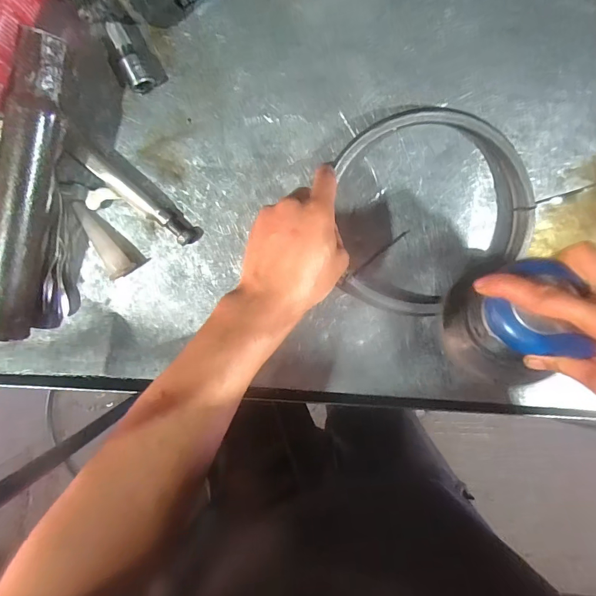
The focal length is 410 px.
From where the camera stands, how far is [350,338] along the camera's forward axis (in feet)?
1.409

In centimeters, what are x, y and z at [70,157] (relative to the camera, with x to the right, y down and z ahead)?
(-22.3, -13.8, 40.4)

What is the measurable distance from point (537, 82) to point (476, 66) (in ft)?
0.203

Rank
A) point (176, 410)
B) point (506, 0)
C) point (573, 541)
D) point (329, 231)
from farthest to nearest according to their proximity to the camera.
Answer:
point (573, 541) → point (506, 0) → point (329, 231) → point (176, 410)

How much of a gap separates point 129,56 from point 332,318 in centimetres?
32.3

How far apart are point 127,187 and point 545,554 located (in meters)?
1.843

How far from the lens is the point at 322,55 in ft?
1.318

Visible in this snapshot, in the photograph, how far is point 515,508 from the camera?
4.915ft

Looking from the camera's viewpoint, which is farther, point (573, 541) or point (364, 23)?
point (573, 541)

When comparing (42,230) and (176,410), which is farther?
(42,230)

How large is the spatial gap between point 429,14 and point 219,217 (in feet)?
0.915

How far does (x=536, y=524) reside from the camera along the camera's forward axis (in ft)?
4.884

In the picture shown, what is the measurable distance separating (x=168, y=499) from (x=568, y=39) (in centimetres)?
52.8

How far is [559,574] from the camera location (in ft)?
4.882

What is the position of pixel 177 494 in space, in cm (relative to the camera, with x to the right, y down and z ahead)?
(-7.9, 12.8, 26.9)

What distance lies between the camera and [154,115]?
41.2 centimetres

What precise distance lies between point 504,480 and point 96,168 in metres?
1.657

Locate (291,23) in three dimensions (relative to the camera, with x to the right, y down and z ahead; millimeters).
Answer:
(-7, -267, 401)

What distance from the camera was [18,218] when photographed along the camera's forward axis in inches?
14.85

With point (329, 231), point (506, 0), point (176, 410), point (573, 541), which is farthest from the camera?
point (573, 541)

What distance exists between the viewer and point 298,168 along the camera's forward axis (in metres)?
0.417

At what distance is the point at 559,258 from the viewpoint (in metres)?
0.308
